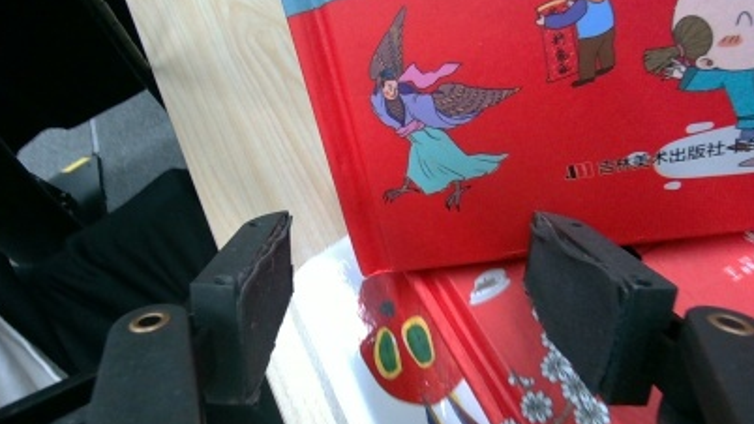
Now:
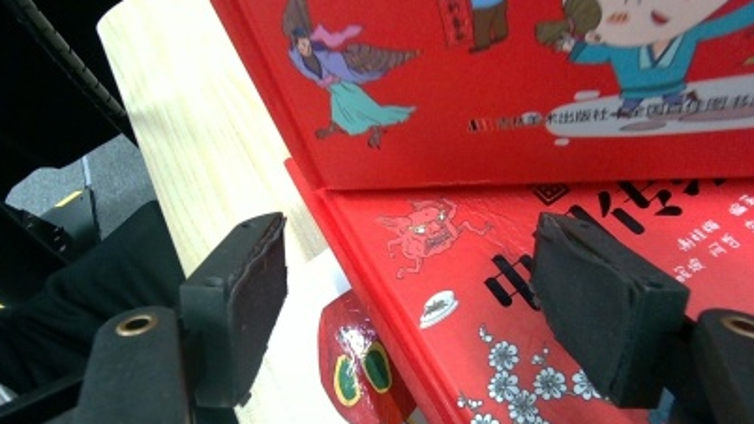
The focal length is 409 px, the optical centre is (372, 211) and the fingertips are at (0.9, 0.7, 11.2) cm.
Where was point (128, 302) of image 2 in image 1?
[152, 270]
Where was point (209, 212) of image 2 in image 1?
[241, 182]
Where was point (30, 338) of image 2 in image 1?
[52, 297]
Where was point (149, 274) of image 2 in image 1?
[173, 244]
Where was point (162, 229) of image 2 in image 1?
[187, 196]
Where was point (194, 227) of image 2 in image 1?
[225, 194]
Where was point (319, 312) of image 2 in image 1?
[360, 284]
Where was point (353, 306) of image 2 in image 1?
[395, 280]
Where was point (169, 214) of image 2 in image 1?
[199, 180]
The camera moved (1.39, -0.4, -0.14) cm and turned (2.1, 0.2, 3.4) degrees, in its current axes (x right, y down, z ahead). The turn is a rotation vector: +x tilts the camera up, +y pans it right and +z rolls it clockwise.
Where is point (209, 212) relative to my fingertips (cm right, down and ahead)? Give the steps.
Same point in image 1: (241, 182)
Lens distortion: small
Without the rotation = (241, 182) rotated by (-2.1, -0.2, -3.4) degrees = (239, 205)
Disparity in x = 239 − 209 = 30 px
Pixels from centre = 239 − 372 = -133 px
Depth = (focal length × move right − pixels from centre × move ahead) / disparity = (409 × 1.39 − (-133) × (-0.14)) / 30 = (568.51 − 18.62) / 30 = 549.89 / 30 = 18.3 cm
Right of the camera = (x − centre x) × depth / focal length = (209 − 372) × 18.3 / 409 = -7.3 cm
Down from the camera = (y − centre y) × depth / focal length = (212 − 211) × 18.3 / 409 = 0.0 cm
Offset = (right, down, depth) − fingertips = (-7.3, 0.0, 18.3) − (0.9, 0.7, 11.2) = (-8.2, -0.7, 7.1) cm
Between the fingers? no
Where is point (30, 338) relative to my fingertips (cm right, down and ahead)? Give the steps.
Same point in image 1: (52, 297)
Lens distortion: small
Without the rotation = (52, 297) rotated by (-2.1, -0.2, -3.4) degrees = (53, 332)
Disparity in x = 53 − 30 = 23 px
Pixels from centre = 53 − 372 = -319 px
Depth = (focal length × move right − pixels from centre × move ahead) / disparity = (409 × 1.39 − (-319) × (-0.14)) / 23 = (568.51 − 44.66) / 23 = 523.85 / 23 = 22.8 cm
Right of the camera ≈ -19.3 cm
Down from the camera ≈ 7.2 cm
Offset = (right, down, depth) − fingertips = (-19.3, 7.2, 22.8) − (0.9, 0.7, 11.2) = (-20.2, 6.5, 11.6) cm
Between the fingers? no
